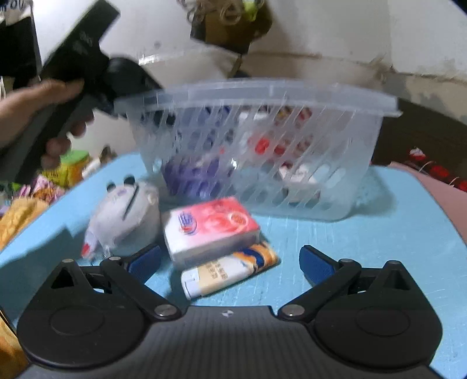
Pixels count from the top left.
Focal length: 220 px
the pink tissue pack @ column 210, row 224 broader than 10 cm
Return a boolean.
False
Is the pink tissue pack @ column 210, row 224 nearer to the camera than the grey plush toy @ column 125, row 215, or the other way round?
The grey plush toy.
